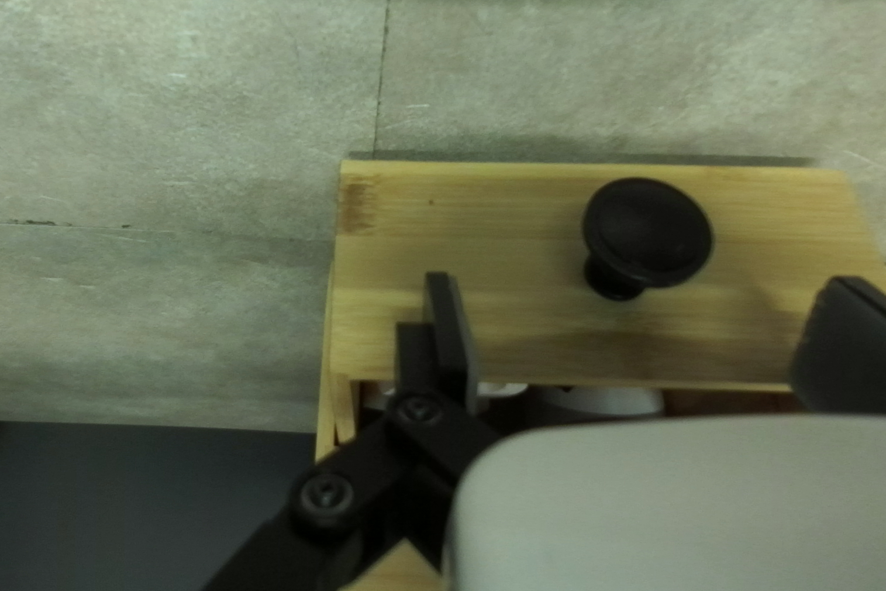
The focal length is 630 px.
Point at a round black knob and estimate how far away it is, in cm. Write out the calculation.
Location: (648, 234)
Edge pixels: (584, 241), (712, 234)
Apparent size = sqrt((712 - 584)^2 + (241 - 234)^2) = 128 px
True size: about 3.3 cm
Depth = focal length * true size / apparent size = 630 * 3.3 / 128 = 16.2 cm
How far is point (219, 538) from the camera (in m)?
0.505
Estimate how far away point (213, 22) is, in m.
0.160
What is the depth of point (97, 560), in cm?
49.6
